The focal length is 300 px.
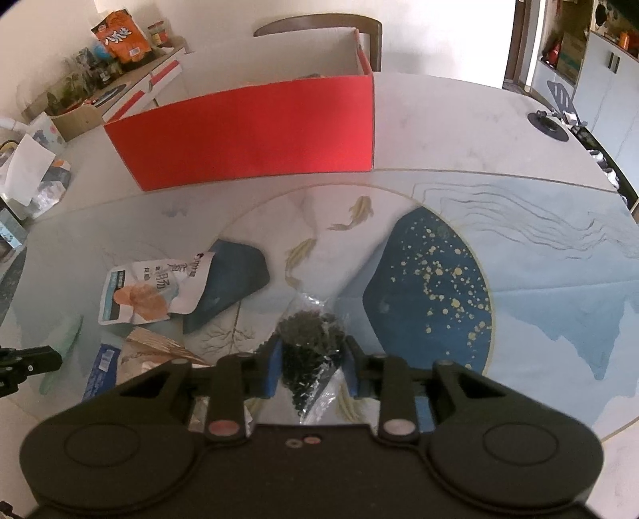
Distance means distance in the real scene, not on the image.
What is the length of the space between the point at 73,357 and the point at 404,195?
0.363 m

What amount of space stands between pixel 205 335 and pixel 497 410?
0.667ft

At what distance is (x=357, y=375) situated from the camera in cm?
9.8

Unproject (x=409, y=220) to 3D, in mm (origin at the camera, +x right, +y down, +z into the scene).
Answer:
(86, -47, 251)

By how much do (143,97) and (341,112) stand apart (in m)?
0.259

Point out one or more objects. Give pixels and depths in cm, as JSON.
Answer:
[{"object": "red box", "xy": [248, 136], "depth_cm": 25.5}, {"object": "snack pouch", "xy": [148, 292], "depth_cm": 22.3}]

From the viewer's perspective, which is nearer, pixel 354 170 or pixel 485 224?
pixel 485 224

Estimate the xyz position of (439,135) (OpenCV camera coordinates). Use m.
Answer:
(0.157, -0.170, 0.317)

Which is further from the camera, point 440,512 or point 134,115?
point 134,115

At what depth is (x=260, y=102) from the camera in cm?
22.2

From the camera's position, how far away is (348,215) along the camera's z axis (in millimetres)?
261

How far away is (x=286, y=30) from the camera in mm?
788

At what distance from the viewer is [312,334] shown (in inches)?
5.42

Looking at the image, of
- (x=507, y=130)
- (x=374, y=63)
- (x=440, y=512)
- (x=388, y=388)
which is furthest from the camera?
(x=374, y=63)

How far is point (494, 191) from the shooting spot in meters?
0.262

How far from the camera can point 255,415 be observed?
176 mm

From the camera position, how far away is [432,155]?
29.8 centimetres

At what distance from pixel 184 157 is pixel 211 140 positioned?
4.1cm
